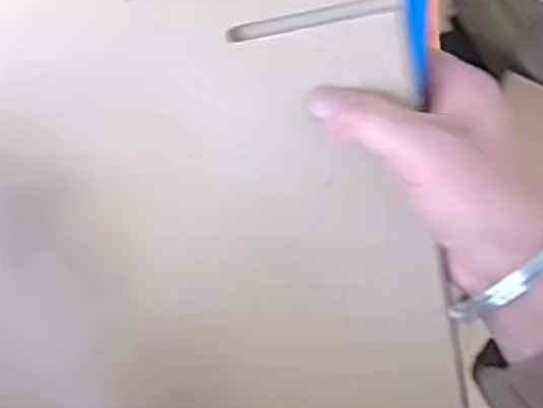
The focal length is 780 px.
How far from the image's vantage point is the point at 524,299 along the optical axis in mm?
323

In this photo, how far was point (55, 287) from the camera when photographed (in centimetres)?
44.1

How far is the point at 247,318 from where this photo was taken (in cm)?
40.0

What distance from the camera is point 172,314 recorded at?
1.373ft

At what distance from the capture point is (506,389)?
336 mm

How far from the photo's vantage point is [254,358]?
0.402 metres

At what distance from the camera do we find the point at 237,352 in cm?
40.6

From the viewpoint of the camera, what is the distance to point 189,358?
42.0 centimetres
